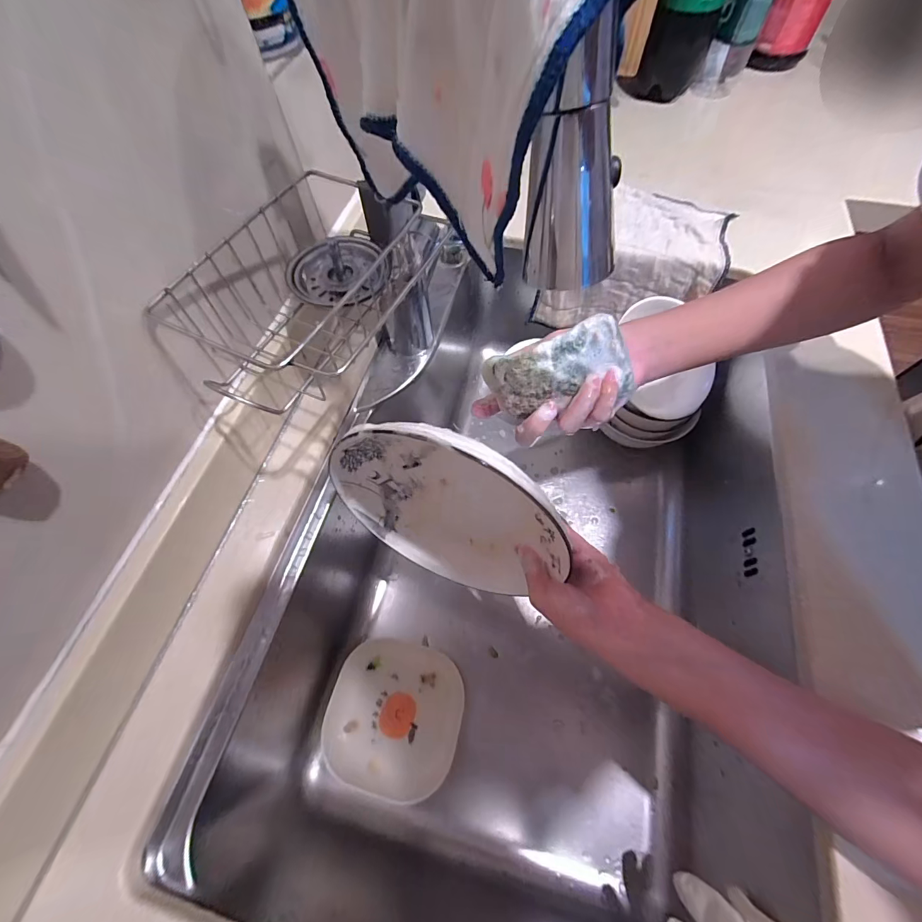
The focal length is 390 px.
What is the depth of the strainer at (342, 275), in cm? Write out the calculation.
Edge pixels: (286, 272), (387, 272)
Actual size ~ 8.3 cm
Apparent size = 387 - 286 = 101 px
Distance = focal length * actual size / apparent size = 390 * 8.3 / 101 = 32.0 cm
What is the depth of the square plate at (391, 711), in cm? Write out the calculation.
Edge pixels: (391, 638), (393, 804)
Actual size ~ 18.3 cm
Apparent size = sqrt((393 - 391)**2 + (804 - 638)**2) = 166 px
Distance = focal length * actual size / apparent size = 390 * 18.3 / 166 = 43.0 cm
